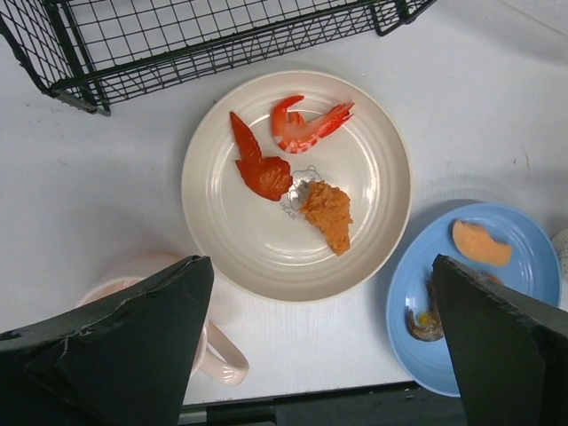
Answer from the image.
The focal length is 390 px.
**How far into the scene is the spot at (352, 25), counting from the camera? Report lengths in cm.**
32.9 cm

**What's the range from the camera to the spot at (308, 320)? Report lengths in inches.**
14.5 in

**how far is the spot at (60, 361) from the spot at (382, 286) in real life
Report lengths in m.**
0.338 m

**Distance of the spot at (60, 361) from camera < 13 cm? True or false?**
true

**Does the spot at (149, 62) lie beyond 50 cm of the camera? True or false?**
false

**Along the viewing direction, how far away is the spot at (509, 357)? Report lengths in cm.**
8.2 cm

